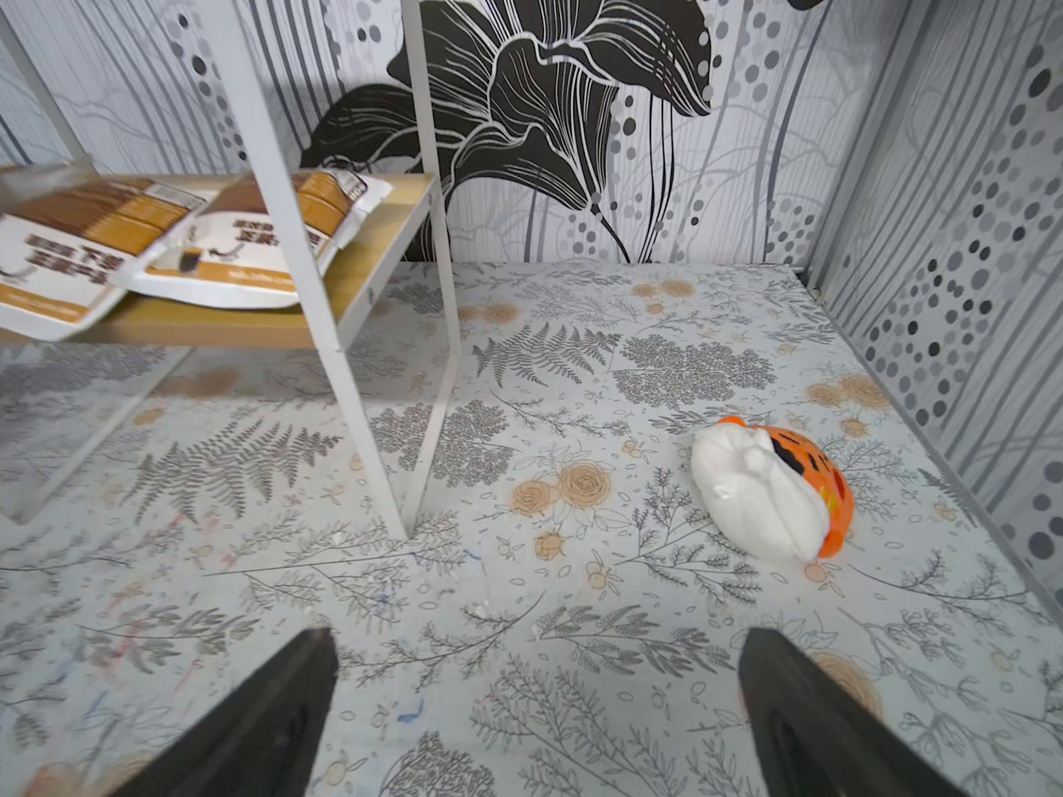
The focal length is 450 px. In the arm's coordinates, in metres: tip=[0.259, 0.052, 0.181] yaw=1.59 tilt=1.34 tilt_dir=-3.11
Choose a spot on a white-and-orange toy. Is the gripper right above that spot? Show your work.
White-and-orange toy: at (769, 491)
Where the gripper would land: below the picture
Offset right in the picture ≈ 0.126 m
Offset up in the picture ≈ 0.124 m
Picture right, in the arm's axes = (cos(yaw), sin(yaw)) = (cos(1.59), sin(1.59)) = (-0.019, 1.000)
Picture up, in the arm's axes = (-sin(yaw), cos(yaw)) = (-1.000, -0.019)
Move = offset right · picture right + offset up · picture up = 0.126 · (-0.019, 1.000) + 0.124 · (-1.000, -0.019) = (-0.126, 0.124) m
Target = tip + move = (0.259, 0.052) + (-0.126, 0.124) = (0.133, 0.176) m
Distance to move = √((-0.126)² + 0.124²) = 0.177 m
Lined up (within 0.02 m)? 0.177 ≥ 0.02, so no
